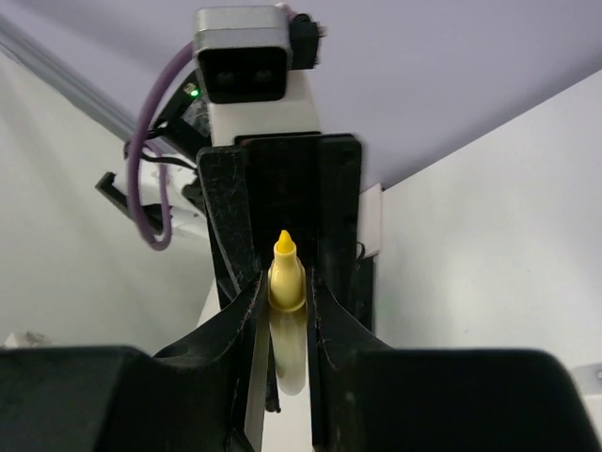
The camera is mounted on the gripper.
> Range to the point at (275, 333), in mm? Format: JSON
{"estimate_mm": 141}
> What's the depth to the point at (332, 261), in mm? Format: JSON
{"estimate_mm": 184}
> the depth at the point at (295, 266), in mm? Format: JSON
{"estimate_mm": 127}
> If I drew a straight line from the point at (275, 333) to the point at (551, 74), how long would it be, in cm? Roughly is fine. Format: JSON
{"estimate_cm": 63}
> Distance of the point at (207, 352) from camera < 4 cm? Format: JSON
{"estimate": false}
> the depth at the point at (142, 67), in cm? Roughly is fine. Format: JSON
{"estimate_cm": 66}
